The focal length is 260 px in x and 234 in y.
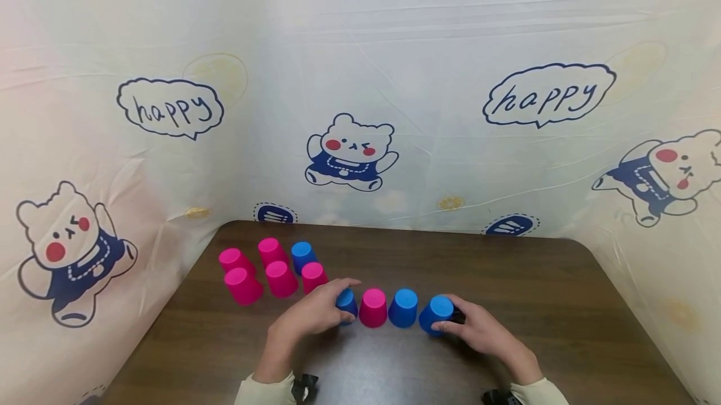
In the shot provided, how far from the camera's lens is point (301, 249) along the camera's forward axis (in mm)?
590

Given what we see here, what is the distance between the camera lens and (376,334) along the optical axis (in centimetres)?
52.3

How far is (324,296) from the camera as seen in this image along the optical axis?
1.388 feet

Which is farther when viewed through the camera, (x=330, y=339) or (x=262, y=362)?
(x=330, y=339)

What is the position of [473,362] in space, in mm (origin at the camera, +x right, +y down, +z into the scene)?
(194, 335, 497)

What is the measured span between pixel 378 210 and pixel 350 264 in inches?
6.62

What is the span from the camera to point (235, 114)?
0.479m

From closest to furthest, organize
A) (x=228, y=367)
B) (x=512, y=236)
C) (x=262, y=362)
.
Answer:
(x=262, y=362)
(x=228, y=367)
(x=512, y=236)

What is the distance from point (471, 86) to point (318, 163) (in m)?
0.328

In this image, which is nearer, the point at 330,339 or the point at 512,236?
the point at 330,339

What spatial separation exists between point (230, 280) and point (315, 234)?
25.4cm

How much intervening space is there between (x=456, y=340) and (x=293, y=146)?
0.539 metres

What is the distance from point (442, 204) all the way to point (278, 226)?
18.31 inches

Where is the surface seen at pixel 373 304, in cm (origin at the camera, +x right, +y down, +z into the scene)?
(0.5, 20.8, 48.4)

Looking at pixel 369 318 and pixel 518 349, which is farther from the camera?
pixel 369 318

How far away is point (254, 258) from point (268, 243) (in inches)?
3.50

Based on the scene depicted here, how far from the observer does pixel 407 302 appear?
49.5 centimetres

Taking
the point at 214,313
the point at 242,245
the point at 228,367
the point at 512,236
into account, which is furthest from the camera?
the point at 512,236

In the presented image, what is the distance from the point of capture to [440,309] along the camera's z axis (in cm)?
48.6

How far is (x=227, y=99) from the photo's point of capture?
444 mm

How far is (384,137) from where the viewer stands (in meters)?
0.504

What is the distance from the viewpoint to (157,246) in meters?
0.588

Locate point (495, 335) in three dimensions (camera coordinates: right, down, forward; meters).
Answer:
(0.201, 0.239, 0.426)
